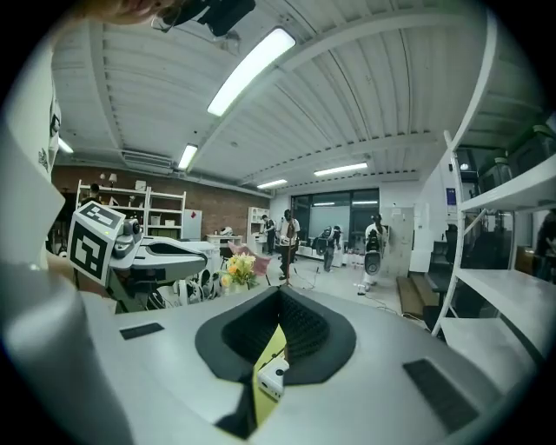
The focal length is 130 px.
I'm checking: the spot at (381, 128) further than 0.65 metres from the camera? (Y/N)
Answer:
Y
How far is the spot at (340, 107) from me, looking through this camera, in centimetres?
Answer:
137.4 centimetres from the camera.
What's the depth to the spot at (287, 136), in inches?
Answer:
About 87.5 inches.
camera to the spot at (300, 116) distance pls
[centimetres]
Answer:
The depth is 165.7 centimetres.
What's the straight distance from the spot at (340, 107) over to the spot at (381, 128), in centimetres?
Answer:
They're about 84.0 centimetres apart.
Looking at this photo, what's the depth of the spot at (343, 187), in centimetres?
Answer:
It's about 408.7 centimetres away.
